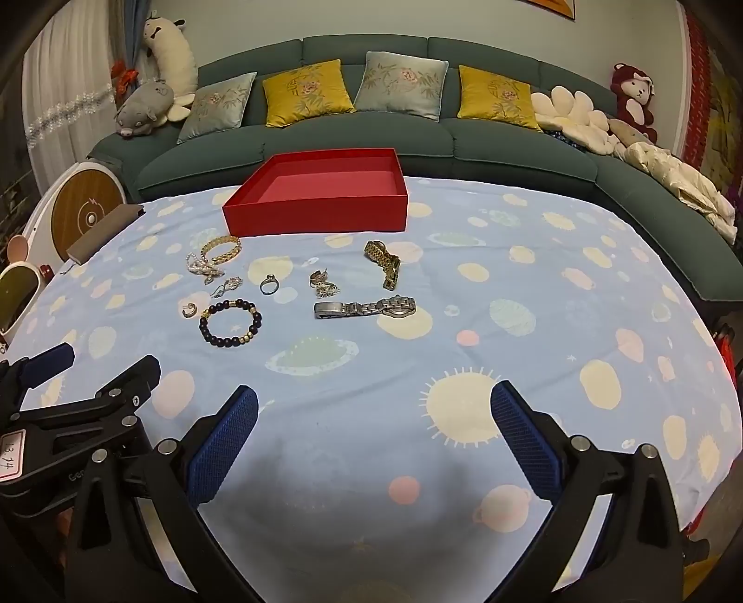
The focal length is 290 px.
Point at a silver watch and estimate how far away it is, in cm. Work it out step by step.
Position in the image: (395, 306)
Opposite edges: (314, 307), (415, 306)
Span in pixels = √((415 - 314)² + (307 - 306)²) = 101 px
True span ≈ 9.0 cm
Distance from the camera = focal length × true span / span in pixels = 290 × 9.0 / 101 = 25.8 cm
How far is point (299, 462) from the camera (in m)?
0.159
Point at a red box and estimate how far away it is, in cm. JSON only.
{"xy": [336, 189], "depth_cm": 46.0}
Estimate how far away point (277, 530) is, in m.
0.124
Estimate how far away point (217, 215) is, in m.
0.414
